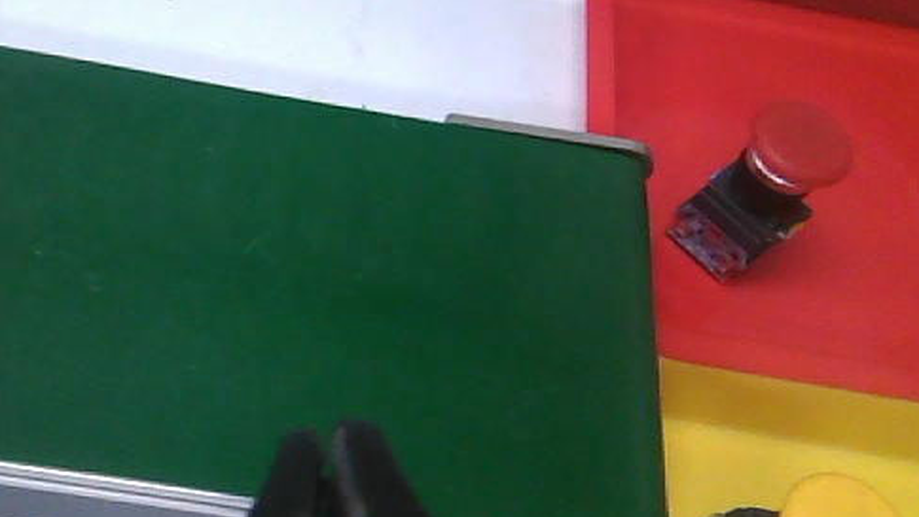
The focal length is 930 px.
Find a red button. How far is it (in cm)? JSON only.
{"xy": [800, 150], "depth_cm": 34.7}
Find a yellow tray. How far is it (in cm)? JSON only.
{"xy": [741, 434], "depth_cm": 36.7}
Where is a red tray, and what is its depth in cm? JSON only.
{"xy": [720, 14], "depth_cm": 48.7}
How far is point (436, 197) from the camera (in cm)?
32.7
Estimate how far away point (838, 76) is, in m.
0.474
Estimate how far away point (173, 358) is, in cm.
28.8
